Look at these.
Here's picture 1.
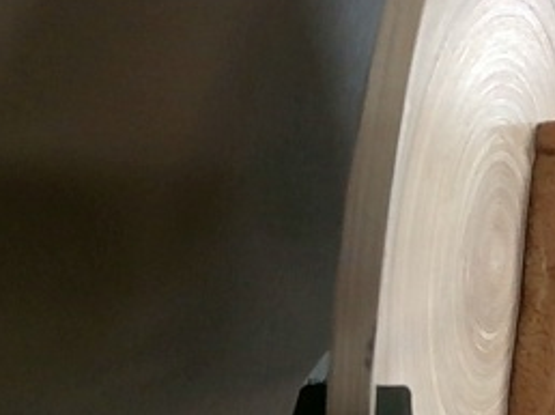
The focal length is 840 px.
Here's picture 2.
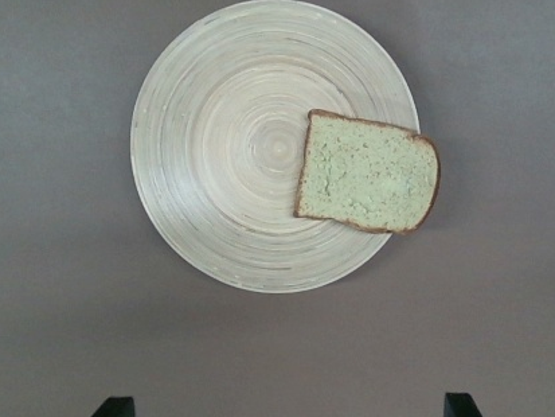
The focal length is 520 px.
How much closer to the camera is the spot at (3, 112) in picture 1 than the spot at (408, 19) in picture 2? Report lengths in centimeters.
35
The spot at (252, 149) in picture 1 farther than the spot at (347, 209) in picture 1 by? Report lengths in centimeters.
12
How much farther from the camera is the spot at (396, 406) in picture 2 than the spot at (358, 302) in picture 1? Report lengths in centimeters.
47
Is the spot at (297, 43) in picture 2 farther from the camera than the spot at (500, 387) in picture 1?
yes
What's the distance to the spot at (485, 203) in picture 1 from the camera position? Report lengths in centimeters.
25
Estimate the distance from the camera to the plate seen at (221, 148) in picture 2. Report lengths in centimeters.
57
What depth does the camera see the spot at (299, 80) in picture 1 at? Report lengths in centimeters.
28
